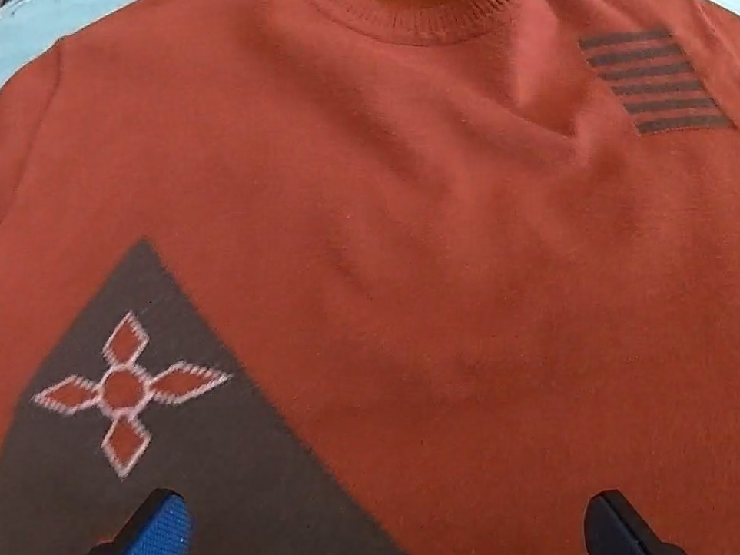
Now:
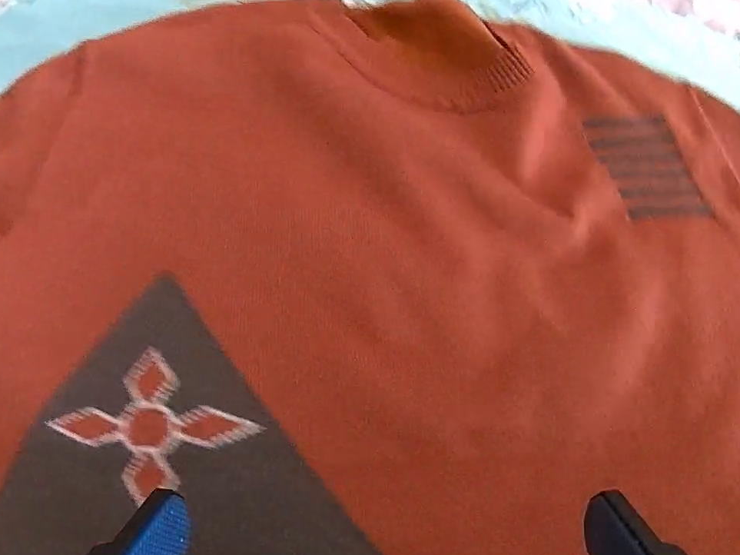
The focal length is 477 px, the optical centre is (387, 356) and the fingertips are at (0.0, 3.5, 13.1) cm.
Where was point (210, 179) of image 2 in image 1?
[185, 144]
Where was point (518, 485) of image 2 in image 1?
[520, 425]
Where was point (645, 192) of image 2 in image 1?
[654, 105]
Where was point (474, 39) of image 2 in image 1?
out of view
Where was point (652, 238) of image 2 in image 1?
[666, 152]
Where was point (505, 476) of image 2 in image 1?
[505, 417]
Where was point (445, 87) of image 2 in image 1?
[424, 21]
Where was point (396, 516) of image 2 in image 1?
[379, 466]
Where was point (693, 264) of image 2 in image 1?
[714, 176]
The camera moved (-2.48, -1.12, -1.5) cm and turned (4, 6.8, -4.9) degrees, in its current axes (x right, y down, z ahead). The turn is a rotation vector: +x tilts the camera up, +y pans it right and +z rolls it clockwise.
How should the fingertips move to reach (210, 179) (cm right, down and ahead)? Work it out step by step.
In image 1: (185, 144)
Lens distortion: too large to triangulate
Depth by eye ≈ 19.8 cm
Right of the camera ≈ -8.1 cm
Down from the camera ≈ -8.1 cm
From the fingertips = (right, down, depth) − fingertips = (-8.1, -8.1, 19.8) − (0.0, 3.5, 13.1) = (-8.1, -11.6, 6.7) cm
Would the fingertips close on that exact spot? no
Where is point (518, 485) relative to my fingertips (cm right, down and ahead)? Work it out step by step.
In image 1: (520, 425)
Lens distortion: small
Corrected for the turn = (520, 425) rotated by (-4, -6.8, 4.9) degrees = (454, 466)
Parallax in x = 454 − 518 = -64 px
Pixels from centre = 454 − 387 = 67 px
Depth = (focal length × move right − pixels from centre × move ahead) / parallax = (477 × (-2.48) − 67 × (-1.5)) / (-64) = (-1182.96 − (-100.5)) / (-64) = -1082.46 / (-64) = 16.9 cm
Right of the camera ≈ 4.9 cm
Down from the camera ≈ 4.8 cm
From the fingertips = (right, down, depth) − fingertips = (4.9, 4.8, 16.9) − (0.0, 3.5, 13.1) = (4.9, 1.3, 3.8) cm
Would the fingertips close on that exact spot? no
